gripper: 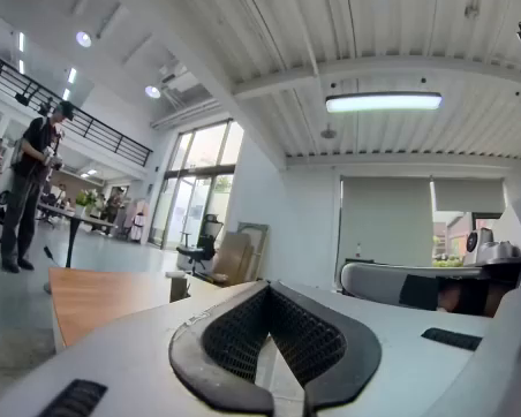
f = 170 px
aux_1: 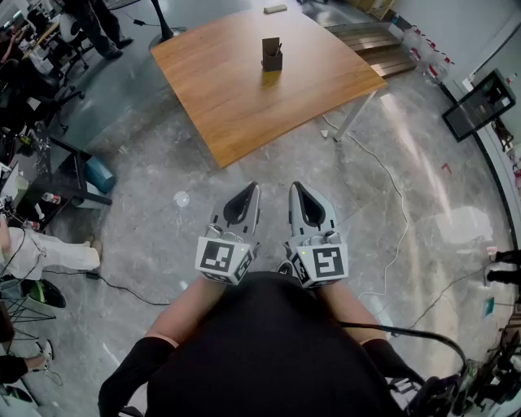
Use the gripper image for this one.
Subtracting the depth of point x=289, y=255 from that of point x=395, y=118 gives -1.3 m.
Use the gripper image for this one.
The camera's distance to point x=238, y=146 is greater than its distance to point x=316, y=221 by 1.6 m.
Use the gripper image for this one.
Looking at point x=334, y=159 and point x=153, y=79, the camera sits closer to point x=334, y=159.
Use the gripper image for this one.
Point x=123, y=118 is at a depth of 4.8 m.
